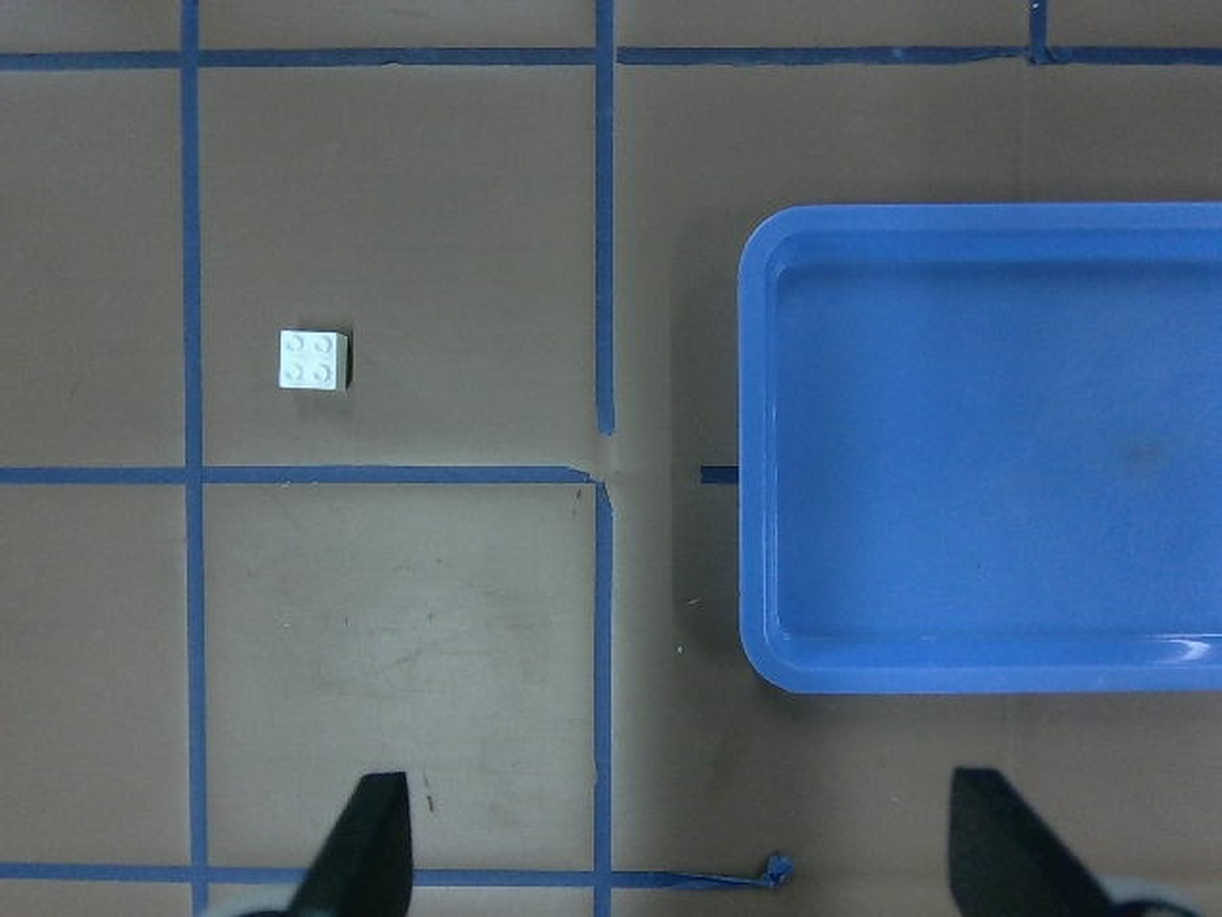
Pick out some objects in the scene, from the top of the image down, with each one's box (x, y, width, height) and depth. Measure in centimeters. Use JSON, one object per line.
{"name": "blue plastic tray", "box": [739, 204, 483, 489], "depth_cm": 51.1}
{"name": "white toy brick", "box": [279, 331, 69, 61], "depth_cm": 50.5}

